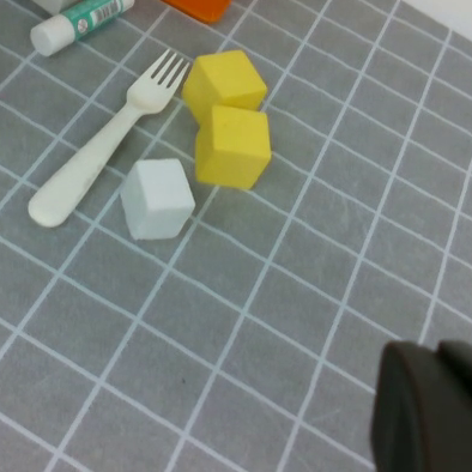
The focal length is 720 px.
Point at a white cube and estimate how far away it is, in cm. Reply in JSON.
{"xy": [157, 197], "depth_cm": 37.8}
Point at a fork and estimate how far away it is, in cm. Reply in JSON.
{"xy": [50, 207], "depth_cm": 39.0}
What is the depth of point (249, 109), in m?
0.454
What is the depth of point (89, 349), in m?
0.361
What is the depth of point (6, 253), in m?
0.379
